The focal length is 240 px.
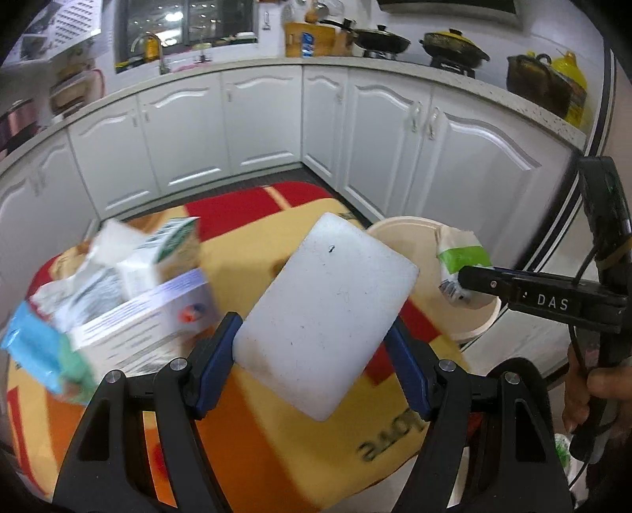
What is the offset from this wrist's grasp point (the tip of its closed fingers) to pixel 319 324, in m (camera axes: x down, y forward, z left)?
(-0.007, -0.033, -0.003)

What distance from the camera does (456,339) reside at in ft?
0.866

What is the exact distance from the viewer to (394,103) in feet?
2.267

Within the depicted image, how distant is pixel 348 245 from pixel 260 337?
56 millimetres

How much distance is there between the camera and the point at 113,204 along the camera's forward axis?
3.516 ft

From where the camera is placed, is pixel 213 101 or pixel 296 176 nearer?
pixel 213 101

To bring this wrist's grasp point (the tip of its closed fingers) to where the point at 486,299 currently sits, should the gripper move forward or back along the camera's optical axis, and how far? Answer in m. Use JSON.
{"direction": "forward", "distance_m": 0.026}

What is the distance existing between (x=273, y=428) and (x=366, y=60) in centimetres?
103.2

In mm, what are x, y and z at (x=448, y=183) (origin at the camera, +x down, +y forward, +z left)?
(-228, 635, -413)

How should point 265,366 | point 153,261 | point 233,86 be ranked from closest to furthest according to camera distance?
point 265,366 < point 153,261 < point 233,86

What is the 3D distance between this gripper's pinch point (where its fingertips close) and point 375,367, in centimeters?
9.1

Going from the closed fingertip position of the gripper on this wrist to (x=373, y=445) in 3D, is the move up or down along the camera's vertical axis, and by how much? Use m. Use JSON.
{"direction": "down", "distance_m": 0.102}

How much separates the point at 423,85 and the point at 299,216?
640 millimetres

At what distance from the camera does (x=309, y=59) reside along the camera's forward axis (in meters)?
0.973

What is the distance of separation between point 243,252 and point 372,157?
2.720 ft

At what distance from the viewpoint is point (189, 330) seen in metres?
0.157

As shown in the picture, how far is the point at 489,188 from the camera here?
0.510 meters

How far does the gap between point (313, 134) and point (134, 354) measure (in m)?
1.393

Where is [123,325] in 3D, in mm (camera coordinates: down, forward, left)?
(44, 118, 123)

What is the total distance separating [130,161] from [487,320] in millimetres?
1575

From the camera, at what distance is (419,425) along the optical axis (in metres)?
0.142

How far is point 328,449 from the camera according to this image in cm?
13.3

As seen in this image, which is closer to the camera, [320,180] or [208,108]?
[208,108]

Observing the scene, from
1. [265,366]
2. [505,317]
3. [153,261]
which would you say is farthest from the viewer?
[505,317]

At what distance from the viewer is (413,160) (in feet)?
2.403

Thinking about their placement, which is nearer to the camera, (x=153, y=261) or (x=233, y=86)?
(x=153, y=261)

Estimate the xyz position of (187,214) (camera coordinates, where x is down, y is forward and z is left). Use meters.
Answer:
(-0.065, 0.322, 0.185)
